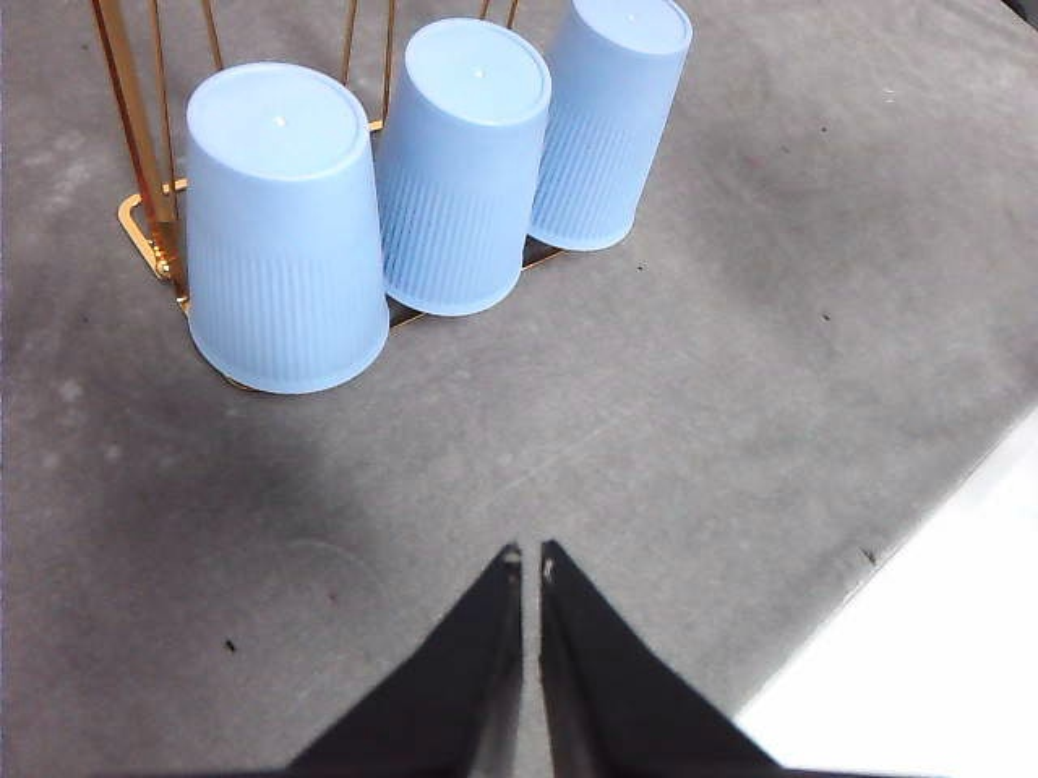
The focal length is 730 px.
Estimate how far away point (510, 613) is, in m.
0.10
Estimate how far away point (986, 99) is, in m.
0.66
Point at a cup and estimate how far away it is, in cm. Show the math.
Location: (289, 312)
Edges: (282, 63), (290, 393)
Span in the image = √((290 − 282)² + (393 − 63)²) = 330 px
Physical span ≈ 12.8 cm
Distance from the camera = focal length × physical span / span in the image = 730 × 12.8 / 330 = 28.3 cm
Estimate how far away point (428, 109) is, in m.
0.27
